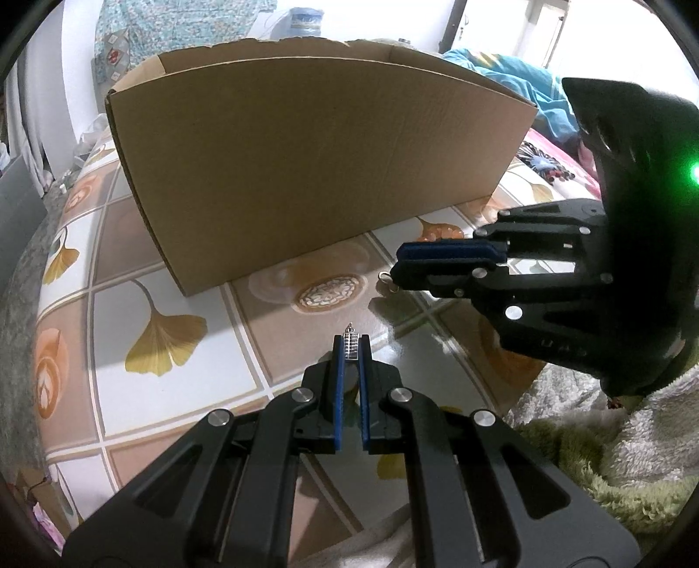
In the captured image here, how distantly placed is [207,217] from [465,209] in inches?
8.32

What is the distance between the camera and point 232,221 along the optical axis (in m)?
0.110

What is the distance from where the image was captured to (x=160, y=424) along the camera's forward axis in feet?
0.281

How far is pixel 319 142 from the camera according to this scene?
0.102 meters

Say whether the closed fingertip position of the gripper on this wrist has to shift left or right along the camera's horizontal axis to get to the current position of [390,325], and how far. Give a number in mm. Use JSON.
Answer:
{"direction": "right", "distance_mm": 21}

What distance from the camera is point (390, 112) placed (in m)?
0.106

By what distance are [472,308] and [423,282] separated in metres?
0.051

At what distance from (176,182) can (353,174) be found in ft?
0.277

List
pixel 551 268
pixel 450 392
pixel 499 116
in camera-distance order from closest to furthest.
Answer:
pixel 450 392
pixel 499 116
pixel 551 268

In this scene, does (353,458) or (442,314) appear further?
(442,314)

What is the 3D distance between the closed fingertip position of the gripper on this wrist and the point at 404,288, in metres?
0.041

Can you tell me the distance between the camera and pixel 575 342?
62 millimetres

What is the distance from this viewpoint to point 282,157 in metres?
0.099

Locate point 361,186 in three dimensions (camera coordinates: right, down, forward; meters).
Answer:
(0.005, -0.049, 0.140)

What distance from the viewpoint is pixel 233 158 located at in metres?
0.087

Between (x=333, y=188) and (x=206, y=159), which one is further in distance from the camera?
(x=333, y=188)

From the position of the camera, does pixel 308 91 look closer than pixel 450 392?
Yes

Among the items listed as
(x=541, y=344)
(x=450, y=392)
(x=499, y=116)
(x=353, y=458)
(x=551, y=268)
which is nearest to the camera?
(x=541, y=344)

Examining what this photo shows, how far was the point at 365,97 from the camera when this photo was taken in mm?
93

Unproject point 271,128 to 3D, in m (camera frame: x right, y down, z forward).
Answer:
(-0.030, -0.055, 0.085)

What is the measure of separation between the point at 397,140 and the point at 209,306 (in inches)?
5.18

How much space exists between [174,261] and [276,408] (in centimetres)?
8.4

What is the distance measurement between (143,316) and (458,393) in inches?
6.95

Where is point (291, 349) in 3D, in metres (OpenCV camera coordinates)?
(-0.029, 0.035, 0.125)

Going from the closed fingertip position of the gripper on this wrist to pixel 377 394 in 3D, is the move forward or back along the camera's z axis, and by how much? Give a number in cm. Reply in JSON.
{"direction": "back", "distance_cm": 5.0}

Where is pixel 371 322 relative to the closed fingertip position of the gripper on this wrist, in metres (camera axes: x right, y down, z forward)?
(0.011, -0.011, 0.011)

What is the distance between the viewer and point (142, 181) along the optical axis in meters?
0.069
